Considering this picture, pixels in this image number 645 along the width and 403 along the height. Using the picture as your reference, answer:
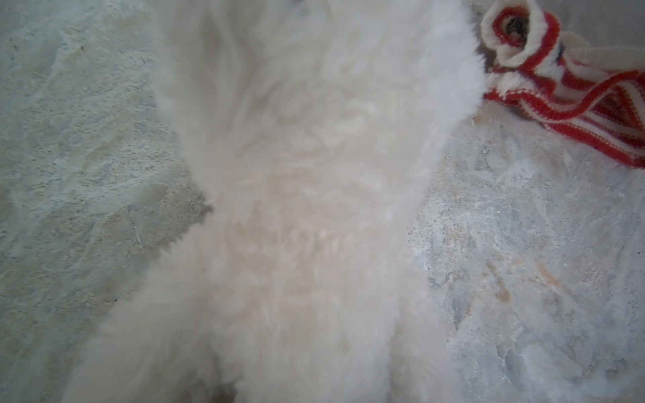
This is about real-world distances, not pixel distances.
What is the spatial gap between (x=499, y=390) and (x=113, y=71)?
0.321 meters

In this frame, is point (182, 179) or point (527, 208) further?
point (527, 208)

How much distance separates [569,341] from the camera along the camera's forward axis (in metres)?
0.168

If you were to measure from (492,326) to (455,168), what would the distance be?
0.356 ft

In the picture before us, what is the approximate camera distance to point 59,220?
12.6 cm

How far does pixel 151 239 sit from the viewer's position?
13.2 centimetres

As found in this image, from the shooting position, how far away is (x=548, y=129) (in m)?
0.185

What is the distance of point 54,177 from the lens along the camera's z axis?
0.128 metres

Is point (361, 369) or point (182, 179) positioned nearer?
point (361, 369)

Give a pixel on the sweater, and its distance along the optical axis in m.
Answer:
(565, 94), 0.159 m

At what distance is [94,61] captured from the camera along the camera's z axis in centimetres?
13.8

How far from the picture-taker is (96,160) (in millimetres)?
132

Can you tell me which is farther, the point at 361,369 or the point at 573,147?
the point at 573,147

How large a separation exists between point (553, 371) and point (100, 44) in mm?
370

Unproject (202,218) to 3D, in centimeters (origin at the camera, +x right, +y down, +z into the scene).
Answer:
(-6.6, 0.2, 13.8)

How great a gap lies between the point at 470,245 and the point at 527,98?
0.105 metres

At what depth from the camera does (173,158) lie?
13.9 centimetres

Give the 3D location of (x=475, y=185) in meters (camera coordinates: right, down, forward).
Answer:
(0.124, -0.020, 0.170)
